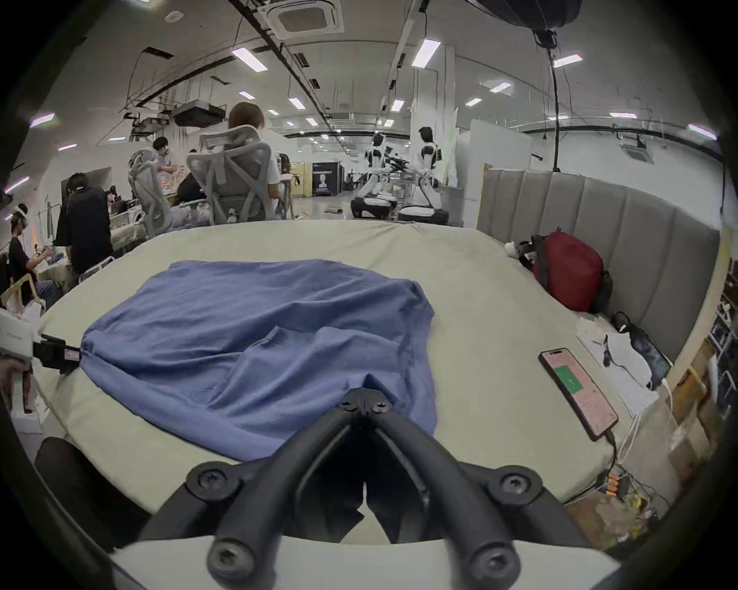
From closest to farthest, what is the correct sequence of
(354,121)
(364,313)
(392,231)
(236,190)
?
(364,313), (392,231), (236,190), (354,121)

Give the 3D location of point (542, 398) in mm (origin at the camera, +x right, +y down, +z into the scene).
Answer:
(213, 128, 194)

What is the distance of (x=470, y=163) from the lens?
244.5 cm

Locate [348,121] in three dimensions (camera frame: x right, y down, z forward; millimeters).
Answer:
(-718, -5946, 5943)

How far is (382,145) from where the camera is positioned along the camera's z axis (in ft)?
10.68

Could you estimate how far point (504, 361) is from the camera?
254mm

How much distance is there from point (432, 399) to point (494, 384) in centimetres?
8.7

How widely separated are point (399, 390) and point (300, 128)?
8409 millimetres

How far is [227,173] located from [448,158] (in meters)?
3.34

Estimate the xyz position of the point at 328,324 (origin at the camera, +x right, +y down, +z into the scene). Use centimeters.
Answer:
(-5.4, 3.8, 28.7)

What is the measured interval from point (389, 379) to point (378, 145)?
13.074ft

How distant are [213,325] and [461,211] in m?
3.33

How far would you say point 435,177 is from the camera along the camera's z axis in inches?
107.35

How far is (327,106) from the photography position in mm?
5503

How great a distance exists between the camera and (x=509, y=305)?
1.267ft

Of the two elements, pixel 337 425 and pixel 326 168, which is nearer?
pixel 337 425

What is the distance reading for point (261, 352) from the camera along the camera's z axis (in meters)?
0.23

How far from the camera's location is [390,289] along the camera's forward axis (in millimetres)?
329

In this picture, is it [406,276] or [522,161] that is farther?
[522,161]

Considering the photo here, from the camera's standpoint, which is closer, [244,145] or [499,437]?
[499,437]

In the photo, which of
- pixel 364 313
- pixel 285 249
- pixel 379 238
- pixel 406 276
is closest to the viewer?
pixel 364 313

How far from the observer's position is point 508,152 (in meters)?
2.21

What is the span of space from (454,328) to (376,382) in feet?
0.57
